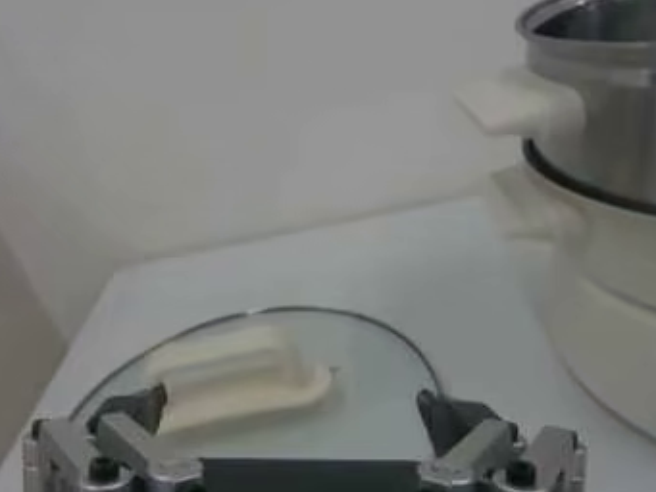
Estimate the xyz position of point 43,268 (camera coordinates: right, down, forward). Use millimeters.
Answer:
(-344, 27, 733)

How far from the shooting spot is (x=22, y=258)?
726mm

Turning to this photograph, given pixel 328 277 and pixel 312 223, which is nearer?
pixel 328 277

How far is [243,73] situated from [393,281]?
26.1 centimetres

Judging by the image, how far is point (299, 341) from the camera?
513 millimetres

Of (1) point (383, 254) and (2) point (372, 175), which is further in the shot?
(2) point (372, 175)

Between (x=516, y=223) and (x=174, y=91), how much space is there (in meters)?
0.422

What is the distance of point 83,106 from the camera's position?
25.58 inches

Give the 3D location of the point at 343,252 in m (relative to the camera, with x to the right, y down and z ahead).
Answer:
(0.014, 0.007, 0.639)

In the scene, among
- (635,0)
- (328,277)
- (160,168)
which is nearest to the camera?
(635,0)

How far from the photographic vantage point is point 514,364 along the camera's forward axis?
0.442 metres

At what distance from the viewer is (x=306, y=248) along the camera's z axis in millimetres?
665

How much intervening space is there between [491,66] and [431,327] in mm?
293

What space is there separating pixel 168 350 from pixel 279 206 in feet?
1.029

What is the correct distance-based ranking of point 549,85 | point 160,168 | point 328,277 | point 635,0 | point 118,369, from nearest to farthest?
1. point 549,85
2. point 635,0
3. point 118,369
4. point 328,277
5. point 160,168

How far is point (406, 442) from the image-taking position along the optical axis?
396 millimetres

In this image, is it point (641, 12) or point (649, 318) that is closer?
point (649, 318)

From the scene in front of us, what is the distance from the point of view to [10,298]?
2.466 ft

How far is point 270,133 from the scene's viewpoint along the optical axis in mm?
666

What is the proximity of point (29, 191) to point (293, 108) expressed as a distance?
1.031ft

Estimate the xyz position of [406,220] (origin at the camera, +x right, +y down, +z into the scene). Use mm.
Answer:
(80, -27, 673)

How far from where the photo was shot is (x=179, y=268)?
0.688 metres

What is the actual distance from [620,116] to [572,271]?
4.17 inches
